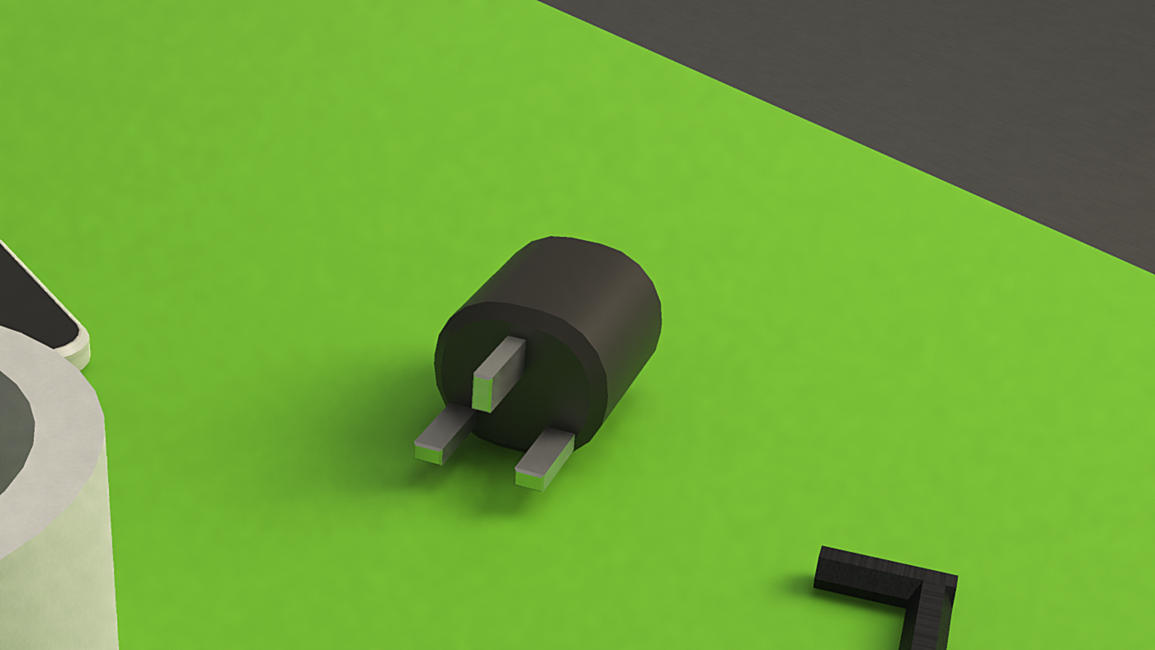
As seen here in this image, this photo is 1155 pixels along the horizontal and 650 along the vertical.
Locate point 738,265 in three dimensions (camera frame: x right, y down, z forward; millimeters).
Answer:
(44, -16, 449)

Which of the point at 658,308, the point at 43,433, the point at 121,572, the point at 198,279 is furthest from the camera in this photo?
the point at 198,279

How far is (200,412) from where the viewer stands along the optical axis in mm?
358

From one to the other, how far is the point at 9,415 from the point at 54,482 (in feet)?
0.12

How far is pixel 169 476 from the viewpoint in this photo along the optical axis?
33.5cm

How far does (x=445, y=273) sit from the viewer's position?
43.0cm

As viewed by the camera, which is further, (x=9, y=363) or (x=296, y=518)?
(x=296, y=518)

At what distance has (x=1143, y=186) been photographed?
9.442 feet

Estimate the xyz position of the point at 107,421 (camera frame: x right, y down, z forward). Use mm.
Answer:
(-100, 20, 353)

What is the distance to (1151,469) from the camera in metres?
0.37

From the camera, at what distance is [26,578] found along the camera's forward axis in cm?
23.3

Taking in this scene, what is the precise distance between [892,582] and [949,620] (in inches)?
0.51

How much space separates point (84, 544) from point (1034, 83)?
130.44 inches

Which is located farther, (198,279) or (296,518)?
(198,279)

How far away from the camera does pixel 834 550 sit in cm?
31.7

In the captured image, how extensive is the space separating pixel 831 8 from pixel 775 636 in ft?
11.72

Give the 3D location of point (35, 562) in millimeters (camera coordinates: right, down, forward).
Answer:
(-77, 34, 234)

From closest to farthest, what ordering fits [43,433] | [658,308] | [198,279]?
[43,433] < [658,308] < [198,279]

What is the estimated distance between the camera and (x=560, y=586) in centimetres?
31.2

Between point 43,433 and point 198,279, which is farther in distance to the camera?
point 198,279

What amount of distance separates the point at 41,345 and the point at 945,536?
0.18m

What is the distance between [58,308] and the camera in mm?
379
